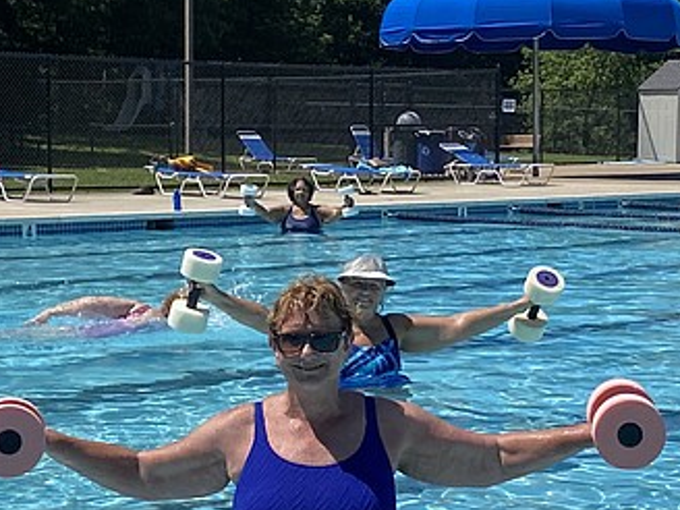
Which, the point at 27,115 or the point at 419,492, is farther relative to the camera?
the point at 27,115

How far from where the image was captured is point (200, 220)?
1854 centimetres

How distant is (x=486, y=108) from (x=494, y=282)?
1986 centimetres

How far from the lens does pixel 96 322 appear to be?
33.5 ft

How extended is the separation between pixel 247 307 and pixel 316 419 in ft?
6.47

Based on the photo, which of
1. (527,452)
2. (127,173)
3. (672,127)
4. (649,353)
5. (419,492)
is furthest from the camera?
(672,127)

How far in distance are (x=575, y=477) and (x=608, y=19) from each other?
56.8 feet

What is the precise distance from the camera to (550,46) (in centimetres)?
2582

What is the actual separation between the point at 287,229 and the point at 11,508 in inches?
403

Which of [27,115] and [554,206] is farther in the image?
[27,115]

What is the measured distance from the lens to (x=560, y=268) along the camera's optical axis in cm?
1429

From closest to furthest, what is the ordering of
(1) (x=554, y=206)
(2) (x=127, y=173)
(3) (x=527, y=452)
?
(3) (x=527, y=452), (1) (x=554, y=206), (2) (x=127, y=173)

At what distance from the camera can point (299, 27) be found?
141ft

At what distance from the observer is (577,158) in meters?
35.5

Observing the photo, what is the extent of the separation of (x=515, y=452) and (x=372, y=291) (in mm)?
3004

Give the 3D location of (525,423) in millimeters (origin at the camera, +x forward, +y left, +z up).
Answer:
(7745, -926, -843)

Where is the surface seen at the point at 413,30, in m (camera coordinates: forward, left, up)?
(24.48, -1.16, 3.54)

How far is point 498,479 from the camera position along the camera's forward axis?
3.90 m

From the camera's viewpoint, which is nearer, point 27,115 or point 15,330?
point 15,330

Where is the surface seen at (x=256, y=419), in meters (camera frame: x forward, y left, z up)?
(3.95, 0.21, -0.42)

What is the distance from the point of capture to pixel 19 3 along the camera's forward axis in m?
35.5

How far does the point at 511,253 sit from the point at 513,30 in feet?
28.0

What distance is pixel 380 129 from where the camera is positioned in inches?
1165
